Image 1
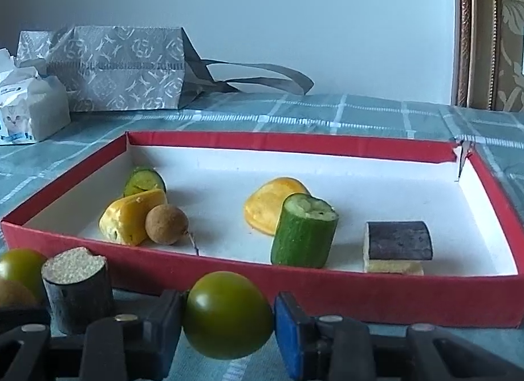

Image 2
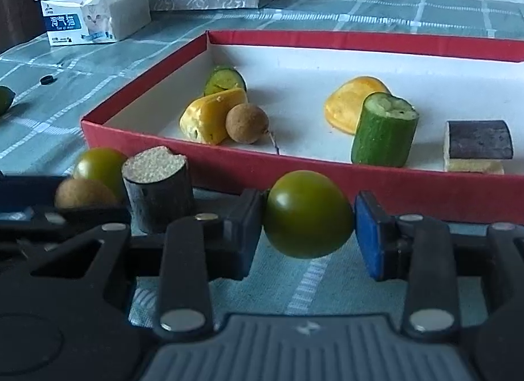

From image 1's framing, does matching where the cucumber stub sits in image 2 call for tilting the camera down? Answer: Yes.
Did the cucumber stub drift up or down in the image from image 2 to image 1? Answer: Down.
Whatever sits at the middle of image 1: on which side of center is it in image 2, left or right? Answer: Right.
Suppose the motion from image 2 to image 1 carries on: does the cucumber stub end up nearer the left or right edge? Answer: Left.
